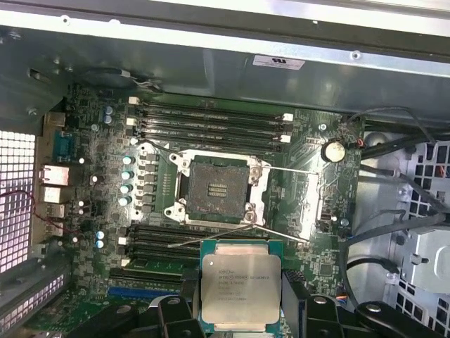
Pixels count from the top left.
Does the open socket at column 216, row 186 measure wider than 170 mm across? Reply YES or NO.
NO

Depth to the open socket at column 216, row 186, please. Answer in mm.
about 283 mm

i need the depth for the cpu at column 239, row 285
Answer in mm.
about 146 mm

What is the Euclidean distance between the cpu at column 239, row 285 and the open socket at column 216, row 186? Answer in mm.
about 146 mm

